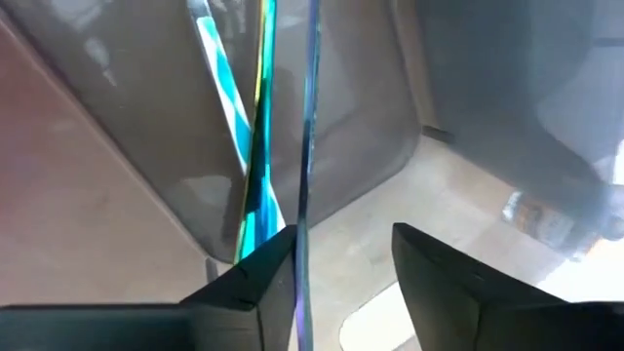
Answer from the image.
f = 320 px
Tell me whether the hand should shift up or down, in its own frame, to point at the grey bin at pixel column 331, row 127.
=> up
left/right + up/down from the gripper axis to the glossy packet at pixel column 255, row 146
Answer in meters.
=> left by 0.033 / up by 0.024
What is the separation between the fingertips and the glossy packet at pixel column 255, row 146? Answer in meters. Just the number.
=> 0.049
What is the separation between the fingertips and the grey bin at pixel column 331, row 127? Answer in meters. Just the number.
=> 0.054
